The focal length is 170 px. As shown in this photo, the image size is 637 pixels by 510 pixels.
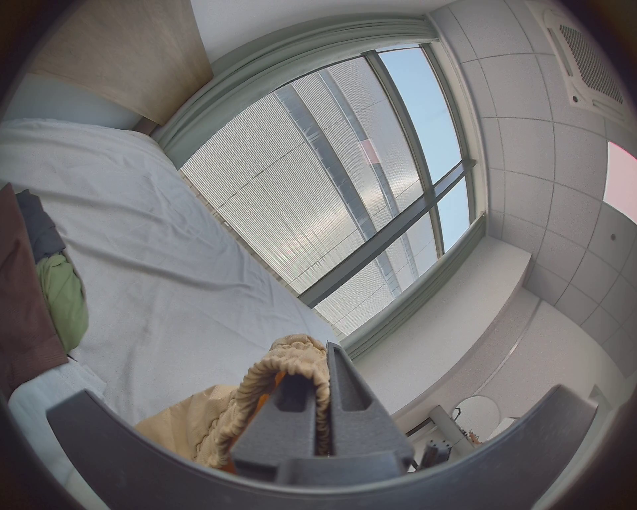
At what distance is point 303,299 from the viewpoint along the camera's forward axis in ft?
4.811

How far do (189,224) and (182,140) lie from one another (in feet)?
1.774

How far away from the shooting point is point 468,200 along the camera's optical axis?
186.6 cm

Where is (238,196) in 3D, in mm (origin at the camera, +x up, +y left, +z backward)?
(378, 514, -1018)

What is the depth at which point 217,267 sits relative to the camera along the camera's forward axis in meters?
0.583

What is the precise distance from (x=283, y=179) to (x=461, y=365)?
2941 mm

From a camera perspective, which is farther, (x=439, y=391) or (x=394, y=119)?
(x=439, y=391)

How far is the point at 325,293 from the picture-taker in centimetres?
143.0

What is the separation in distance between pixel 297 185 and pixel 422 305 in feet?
6.545

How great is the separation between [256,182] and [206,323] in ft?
3.058

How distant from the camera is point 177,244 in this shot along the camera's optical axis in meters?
0.444

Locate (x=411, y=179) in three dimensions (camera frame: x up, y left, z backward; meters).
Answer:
(0.730, -0.905, -1.463)

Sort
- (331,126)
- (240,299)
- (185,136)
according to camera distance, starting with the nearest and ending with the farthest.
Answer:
1. (240,299)
2. (185,136)
3. (331,126)

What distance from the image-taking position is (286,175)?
3.553ft

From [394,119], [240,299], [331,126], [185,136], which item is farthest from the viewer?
[394,119]

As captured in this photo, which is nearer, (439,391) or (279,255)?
(279,255)

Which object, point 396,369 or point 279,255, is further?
point 396,369

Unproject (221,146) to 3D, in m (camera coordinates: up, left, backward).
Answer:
(0.659, 0.587, -0.850)

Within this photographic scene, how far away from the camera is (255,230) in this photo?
3.774ft

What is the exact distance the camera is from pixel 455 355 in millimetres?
1329

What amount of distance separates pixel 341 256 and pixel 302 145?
0.952 metres

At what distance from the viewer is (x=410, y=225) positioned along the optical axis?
147.2cm

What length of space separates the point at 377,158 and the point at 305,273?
1.138 m
